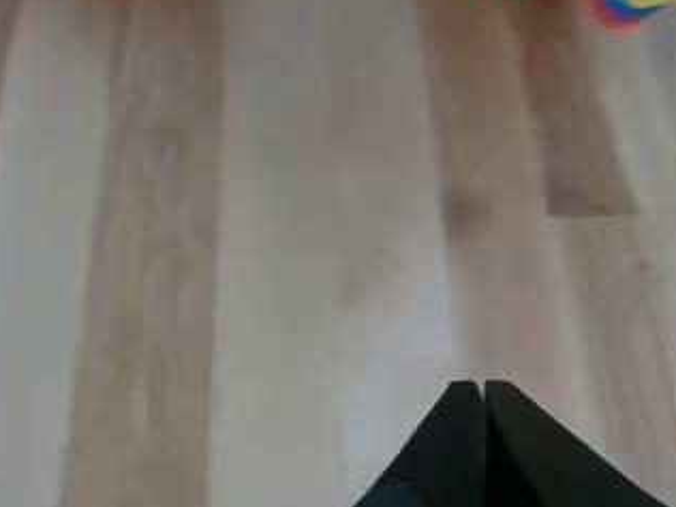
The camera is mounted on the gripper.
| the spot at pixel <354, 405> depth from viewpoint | 24.1 centimetres |
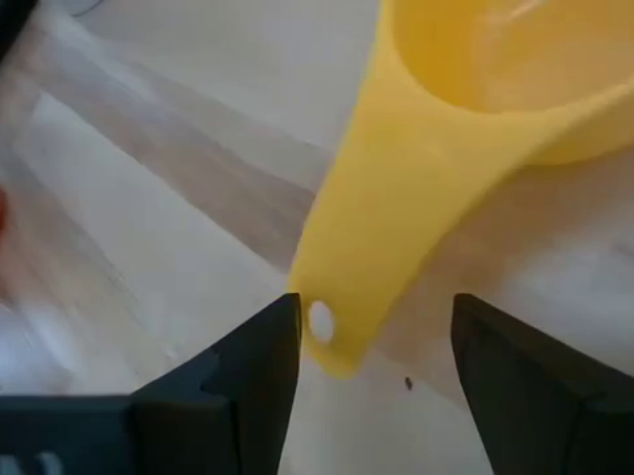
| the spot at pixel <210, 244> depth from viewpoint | 17.0 centimetres |
